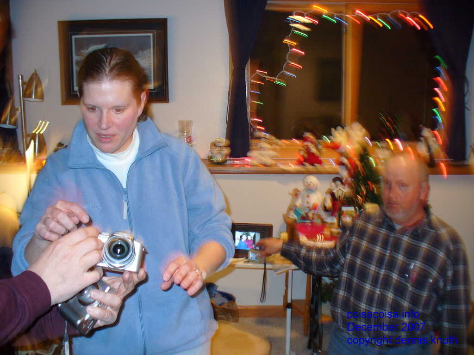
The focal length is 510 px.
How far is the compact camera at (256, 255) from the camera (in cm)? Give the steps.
Edges: (247, 258), (265, 258)
Real span: about 8.8 cm
Apparent span = 265 - 247 = 18 px
Distance = focal length * real span / apparent span = 510 * 8.8 / 18 = 249.3 cm
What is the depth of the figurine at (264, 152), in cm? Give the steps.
Edges: (247, 153), (277, 153)
Real span: about 19.5 cm
Apparent span = 277 - 247 = 30 px
Distance = focal length * real span / apparent span = 510 * 19.5 / 30 = 331.5 cm
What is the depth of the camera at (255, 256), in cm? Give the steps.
Edges: (247, 258), (265, 258)
Real span: about 8.5 cm
Apparent span = 265 - 247 = 18 px
Distance = focal length * real span / apparent span = 510 * 8.5 / 18 = 240.8 cm
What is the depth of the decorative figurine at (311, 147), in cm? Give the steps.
Edges: (309, 132), (309, 166)
Real span: about 22.7 cm
Apparent span = 166 - 132 = 34 px
Distance = focal length * real span / apparent span = 510 * 22.7 / 34 = 340.5 cm
